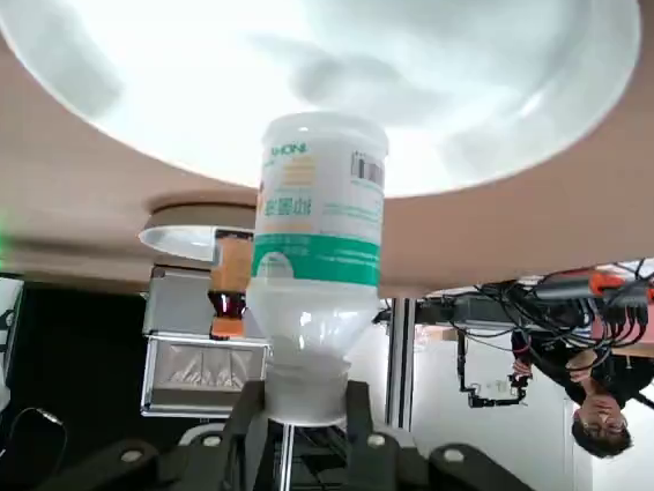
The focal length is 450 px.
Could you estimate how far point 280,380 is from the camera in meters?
0.139

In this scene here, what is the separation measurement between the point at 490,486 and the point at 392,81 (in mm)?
131

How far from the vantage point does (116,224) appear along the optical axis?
462 mm

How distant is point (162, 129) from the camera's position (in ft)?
0.639

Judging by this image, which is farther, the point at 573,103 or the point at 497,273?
the point at 497,273

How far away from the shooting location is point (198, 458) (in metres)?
0.100

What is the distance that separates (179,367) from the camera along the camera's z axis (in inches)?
36.20

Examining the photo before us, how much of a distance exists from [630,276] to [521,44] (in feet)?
1.645

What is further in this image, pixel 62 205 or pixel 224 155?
pixel 62 205

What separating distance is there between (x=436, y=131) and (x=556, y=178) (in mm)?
102

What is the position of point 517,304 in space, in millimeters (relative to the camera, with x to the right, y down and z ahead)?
(289, 90, 674)

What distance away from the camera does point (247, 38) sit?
145mm

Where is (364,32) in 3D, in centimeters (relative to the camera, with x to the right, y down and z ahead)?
(1.2, -6.5, 13.9)

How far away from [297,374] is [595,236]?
0.332 meters

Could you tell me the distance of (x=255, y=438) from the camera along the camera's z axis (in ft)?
0.419

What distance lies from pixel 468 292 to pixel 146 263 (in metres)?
0.603

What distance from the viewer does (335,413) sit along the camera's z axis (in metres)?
0.138

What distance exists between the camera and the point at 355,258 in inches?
5.45

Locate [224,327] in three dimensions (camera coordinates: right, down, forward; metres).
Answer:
(-0.094, 0.076, 0.414)

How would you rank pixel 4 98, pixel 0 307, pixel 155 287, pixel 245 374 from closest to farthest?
pixel 4 98
pixel 155 287
pixel 245 374
pixel 0 307

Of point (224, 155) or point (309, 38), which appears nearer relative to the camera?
point (309, 38)

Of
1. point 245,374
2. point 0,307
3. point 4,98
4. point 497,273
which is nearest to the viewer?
point 4,98
